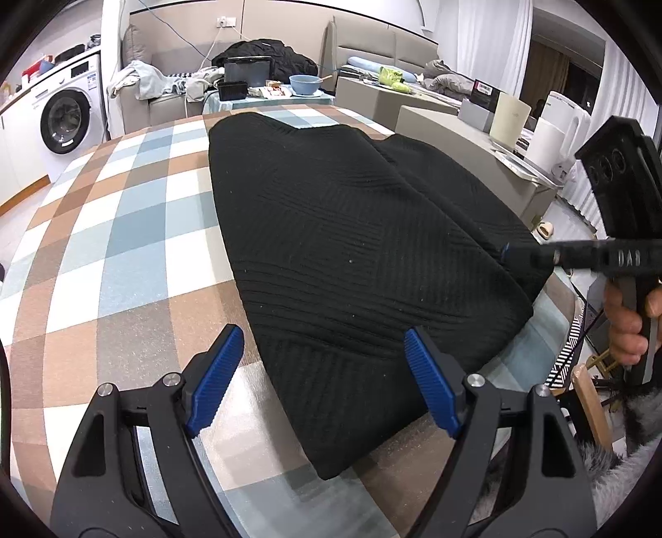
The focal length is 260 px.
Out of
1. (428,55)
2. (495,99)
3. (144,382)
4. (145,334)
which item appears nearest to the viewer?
(144,382)

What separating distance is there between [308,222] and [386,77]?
1.105 metres

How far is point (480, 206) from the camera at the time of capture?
278 mm

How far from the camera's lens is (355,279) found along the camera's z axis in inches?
6.73

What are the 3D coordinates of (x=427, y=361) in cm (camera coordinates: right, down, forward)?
(4.0, 3.8, 8.5)

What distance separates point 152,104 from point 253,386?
6.091 ft

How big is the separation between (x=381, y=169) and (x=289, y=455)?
0.270m

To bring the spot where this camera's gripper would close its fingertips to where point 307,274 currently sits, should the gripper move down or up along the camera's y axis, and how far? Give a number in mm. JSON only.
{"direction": "up", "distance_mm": 25}

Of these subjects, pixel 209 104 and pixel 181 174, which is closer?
pixel 181 174

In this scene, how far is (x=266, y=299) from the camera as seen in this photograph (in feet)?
0.517

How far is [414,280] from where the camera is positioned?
0.574 ft

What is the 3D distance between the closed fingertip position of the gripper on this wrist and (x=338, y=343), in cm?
1.8

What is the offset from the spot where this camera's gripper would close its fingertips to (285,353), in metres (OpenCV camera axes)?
(-0.020, 0.017, 0.004)

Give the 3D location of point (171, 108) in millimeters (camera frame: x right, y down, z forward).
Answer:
(-991, -1011, 1258)

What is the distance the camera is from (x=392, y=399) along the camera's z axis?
11.5 centimetres

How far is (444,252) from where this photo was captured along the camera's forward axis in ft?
0.635

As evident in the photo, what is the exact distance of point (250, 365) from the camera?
0.139m

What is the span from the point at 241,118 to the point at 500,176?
0.478m

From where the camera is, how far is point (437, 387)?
2.86 inches

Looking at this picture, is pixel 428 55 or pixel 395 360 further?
pixel 428 55

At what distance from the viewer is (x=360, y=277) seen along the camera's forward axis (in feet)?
0.567

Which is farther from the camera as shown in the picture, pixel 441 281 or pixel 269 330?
pixel 441 281

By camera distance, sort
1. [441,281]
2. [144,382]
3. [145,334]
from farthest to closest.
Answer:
[441,281] → [145,334] → [144,382]

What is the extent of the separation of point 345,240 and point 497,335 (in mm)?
139

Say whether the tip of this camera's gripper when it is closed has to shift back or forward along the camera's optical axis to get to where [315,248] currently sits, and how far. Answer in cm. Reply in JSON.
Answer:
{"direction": "forward", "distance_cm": 5.6}

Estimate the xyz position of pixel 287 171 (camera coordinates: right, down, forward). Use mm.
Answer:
(-35, -92, 253)

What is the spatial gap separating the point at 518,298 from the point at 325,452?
18.9 cm
